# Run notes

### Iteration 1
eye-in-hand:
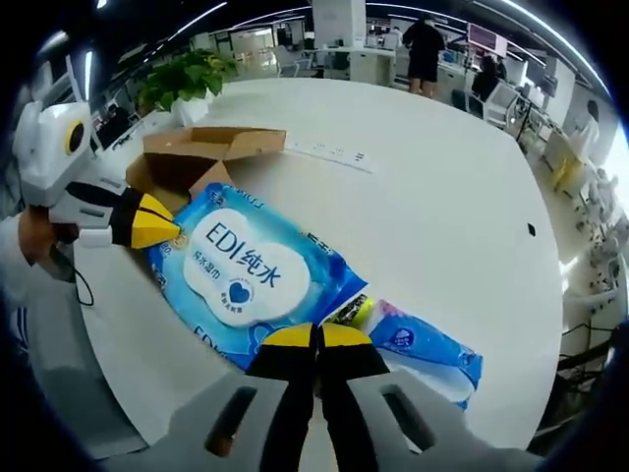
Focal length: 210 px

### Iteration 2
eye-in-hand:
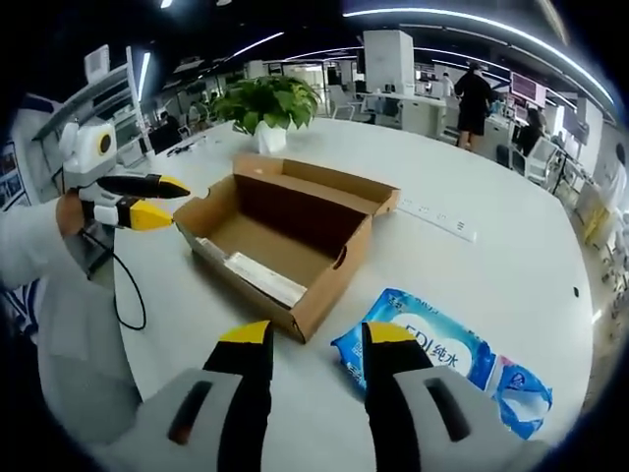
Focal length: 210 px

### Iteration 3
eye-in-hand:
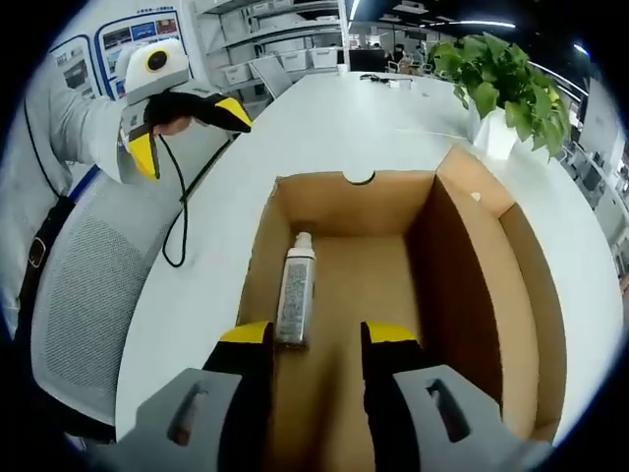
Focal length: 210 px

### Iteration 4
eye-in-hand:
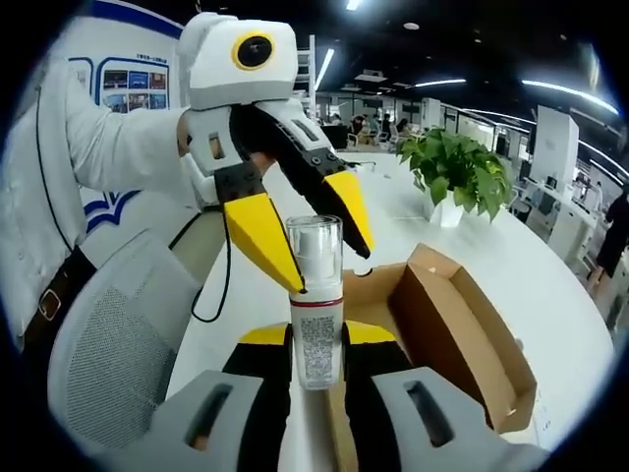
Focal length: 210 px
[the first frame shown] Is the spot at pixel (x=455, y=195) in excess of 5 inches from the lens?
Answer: Yes.
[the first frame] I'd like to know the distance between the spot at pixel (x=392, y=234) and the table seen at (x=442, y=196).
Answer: The 3D distance between the spot at pixel (x=392, y=234) and the table seen at (x=442, y=196) comes to 5.1 inches.
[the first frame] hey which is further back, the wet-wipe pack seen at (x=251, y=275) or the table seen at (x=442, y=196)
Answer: Seen from the camera, of the wet-wipe pack seen at (x=251, y=275) and the table seen at (x=442, y=196) the further one is the table.
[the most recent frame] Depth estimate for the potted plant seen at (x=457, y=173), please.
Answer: The z-distance from the camera to the potted plant seen at (x=457, y=173) is 17.2 inches.
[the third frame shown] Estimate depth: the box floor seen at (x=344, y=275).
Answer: From where the picture was taken, the box floor seen at (x=344, y=275) is about 8.2 inches away.
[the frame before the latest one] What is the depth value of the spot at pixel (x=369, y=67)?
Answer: The spot at pixel (x=369, y=67) sits 71.9 inches from the camera.
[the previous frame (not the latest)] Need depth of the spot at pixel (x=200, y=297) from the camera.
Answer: Looking through the camera, the spot at pixel (x=200, y=297) is about 8.3 inches away.
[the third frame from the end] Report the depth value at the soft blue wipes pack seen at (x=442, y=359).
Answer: The camera sees the soft blue wipes pack seen at (x=442, y=359) at a depth of 6.0 inches.
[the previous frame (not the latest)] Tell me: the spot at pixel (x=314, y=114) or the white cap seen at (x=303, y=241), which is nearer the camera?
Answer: Depth-wise, of the spot at pixel (x=314, y=114) and the white cap seen at (x=303, y=241), the nearer is the white cap seen at (x=303, y=241).
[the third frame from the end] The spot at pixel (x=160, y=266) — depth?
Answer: From where the picture was taken, the spot at pixel (x=160, y=266) is about 12.9 inches away.
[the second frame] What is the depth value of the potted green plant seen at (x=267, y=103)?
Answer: The potted green plant seen at (x=267, y=103) has a depth from the camera of 21.5 inches.
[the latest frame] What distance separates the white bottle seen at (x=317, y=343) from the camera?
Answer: The z-distance from the camera to the white bottle seen at (x=317, y=343) is 3.8 inches.
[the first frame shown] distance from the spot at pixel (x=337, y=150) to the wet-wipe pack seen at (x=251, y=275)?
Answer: The Euclidean distance from the spot at pixel (x=337, y=150) to the wet-wipe pack seen at (x=251, y=275) measures 12.4 inches.
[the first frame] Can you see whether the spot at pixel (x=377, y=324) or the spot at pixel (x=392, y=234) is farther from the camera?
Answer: Between the spot at pixel (x=392, y=234) and the spot at pixel (x=377, y=324), the one that lies farther from the camera is the spot at pixel (x=392, y=234).
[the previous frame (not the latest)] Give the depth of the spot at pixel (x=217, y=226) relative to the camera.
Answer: The depth at the spot at pixel (x=217, y=226) is 11.1 inches.
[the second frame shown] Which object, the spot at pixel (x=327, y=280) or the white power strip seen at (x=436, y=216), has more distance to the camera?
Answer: Given the spot at pixel (x=327, y=280) and the white power strip seen at (x=436, y=216), the farther one from the lens is the white power strip seen at (x=436, y=216).
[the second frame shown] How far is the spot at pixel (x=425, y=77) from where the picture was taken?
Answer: The spot at pixel (x=425, y=77) is at a depth of 153.3 inches.
